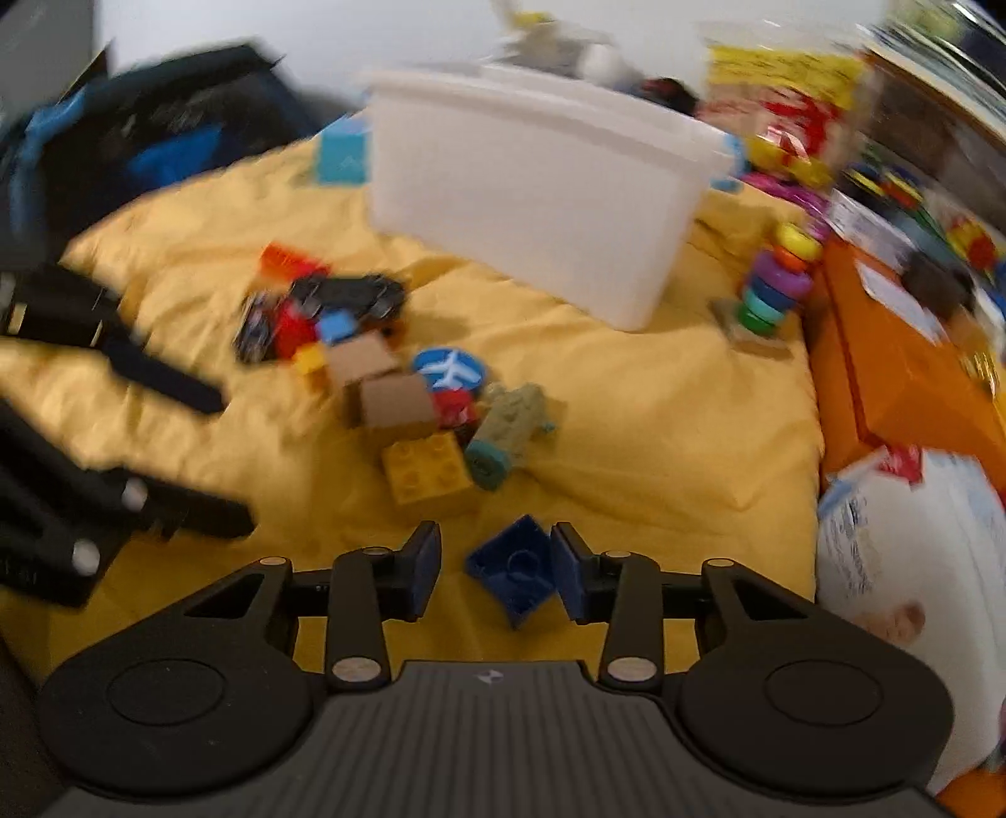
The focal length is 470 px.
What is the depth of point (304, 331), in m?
0.223
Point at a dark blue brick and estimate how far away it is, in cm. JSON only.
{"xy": [516, 576], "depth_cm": 16.3}
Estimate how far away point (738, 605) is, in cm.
7.0
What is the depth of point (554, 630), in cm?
15.9
